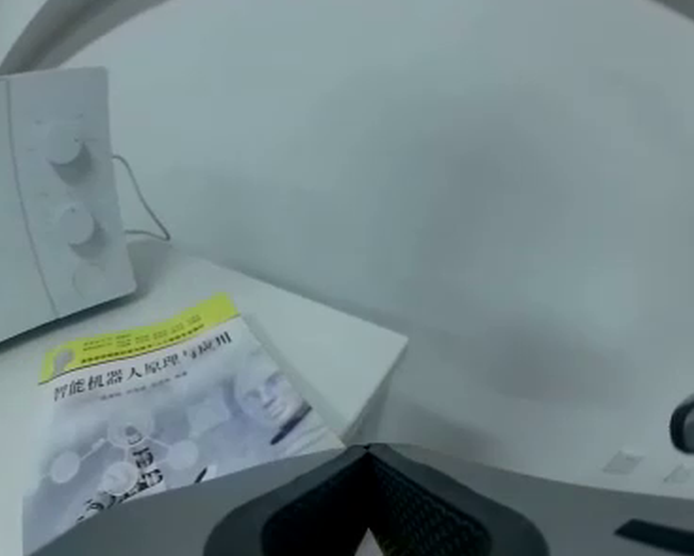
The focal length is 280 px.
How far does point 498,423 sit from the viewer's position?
58.9cm

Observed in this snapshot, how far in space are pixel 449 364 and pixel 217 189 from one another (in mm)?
675

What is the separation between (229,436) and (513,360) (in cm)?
56.9

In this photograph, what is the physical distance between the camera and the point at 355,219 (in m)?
0.552

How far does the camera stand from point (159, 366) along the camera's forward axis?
0.201m

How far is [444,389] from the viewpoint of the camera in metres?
0.616

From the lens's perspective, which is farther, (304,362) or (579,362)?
(579,362)

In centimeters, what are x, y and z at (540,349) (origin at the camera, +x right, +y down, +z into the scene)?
(39.3, 14.1, 49.5)

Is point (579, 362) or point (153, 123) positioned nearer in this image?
point (579, 362)

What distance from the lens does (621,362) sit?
428 mm

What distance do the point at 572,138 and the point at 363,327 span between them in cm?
44.1

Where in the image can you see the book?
(155, 409)

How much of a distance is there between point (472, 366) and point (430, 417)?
0.198 metres

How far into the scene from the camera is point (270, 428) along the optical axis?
0.164 m

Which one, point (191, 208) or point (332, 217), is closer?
point (332, 217)

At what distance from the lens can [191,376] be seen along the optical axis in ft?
0.644

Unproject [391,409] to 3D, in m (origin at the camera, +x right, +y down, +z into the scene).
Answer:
(0.116, 0.350, 0.699)

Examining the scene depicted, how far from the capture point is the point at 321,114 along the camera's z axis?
49.8 cm
